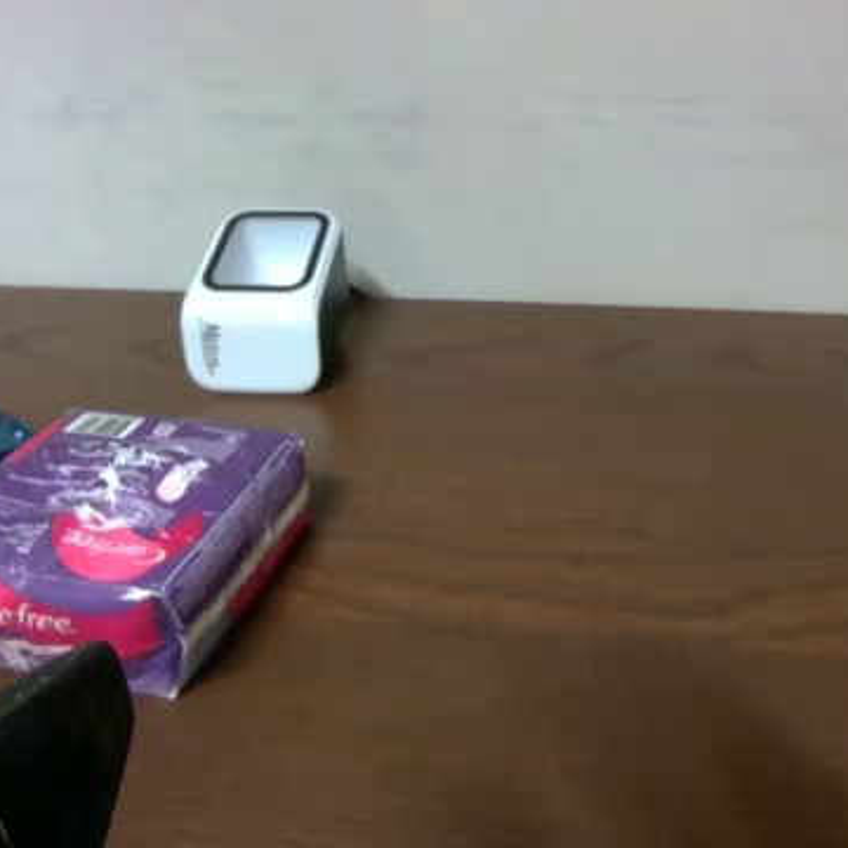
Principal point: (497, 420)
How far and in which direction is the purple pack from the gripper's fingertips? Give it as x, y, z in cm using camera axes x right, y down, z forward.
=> (-14.1, 1.0, 18.5)
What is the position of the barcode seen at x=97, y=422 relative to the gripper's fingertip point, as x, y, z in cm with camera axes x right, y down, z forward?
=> (-18.4, -3.4, 25.7)
